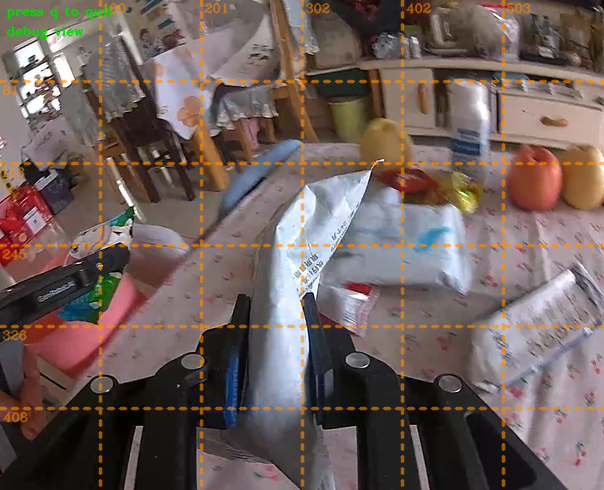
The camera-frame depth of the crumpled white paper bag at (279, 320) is nine centimetres.
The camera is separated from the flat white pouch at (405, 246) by twenty-five centimetres.
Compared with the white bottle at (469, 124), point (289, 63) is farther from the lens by ninety centimetres.
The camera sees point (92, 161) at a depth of two hundred eighty-six centimetres.
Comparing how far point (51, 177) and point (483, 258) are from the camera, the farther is point (51, 177).
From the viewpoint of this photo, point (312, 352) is nine centimetres away.
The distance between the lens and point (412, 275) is twenty-four centimetres.
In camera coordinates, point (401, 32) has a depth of one hundred ten centimetres.
